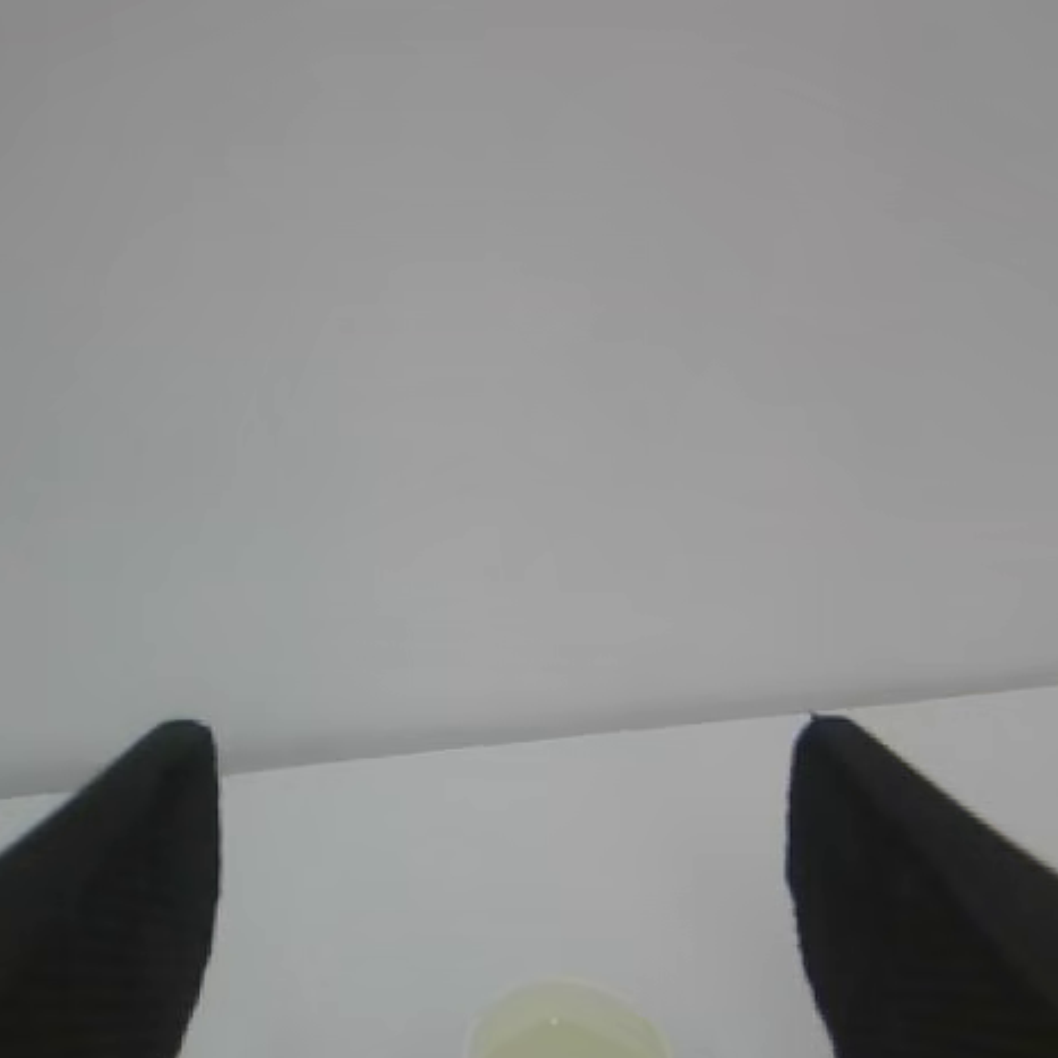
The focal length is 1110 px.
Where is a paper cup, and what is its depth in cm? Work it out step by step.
Pixel: (571, 1038)
Opposite edges: (473, 1035), (659, 1035)
Size in the image = 659 - 473 = 186 px
Physical size ~ 6.0 cm
Distance from the camera = focal length * physical size / size in the image = 1110 * 6.0 / 186 = 35.8 cm
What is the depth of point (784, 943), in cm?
50.6
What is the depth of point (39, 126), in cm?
45.2
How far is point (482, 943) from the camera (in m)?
0.501
